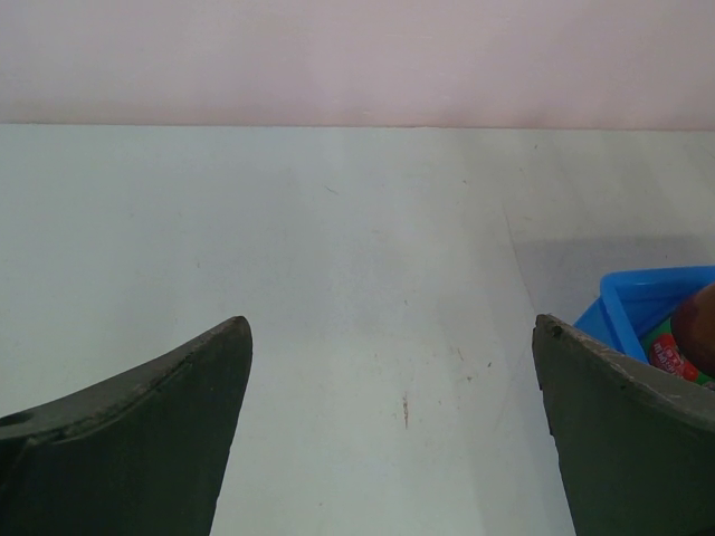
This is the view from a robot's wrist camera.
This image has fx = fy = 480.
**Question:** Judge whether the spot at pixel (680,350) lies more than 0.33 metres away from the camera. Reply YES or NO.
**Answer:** NO.

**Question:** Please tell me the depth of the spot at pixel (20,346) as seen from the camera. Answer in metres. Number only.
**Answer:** 0.319

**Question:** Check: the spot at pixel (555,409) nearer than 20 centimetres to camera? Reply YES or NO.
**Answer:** YES.

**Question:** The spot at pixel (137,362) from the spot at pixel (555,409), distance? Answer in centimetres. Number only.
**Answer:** 27.3

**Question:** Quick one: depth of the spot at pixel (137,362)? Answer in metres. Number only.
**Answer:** 0.317

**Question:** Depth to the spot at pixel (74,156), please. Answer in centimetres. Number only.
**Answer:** 40.8

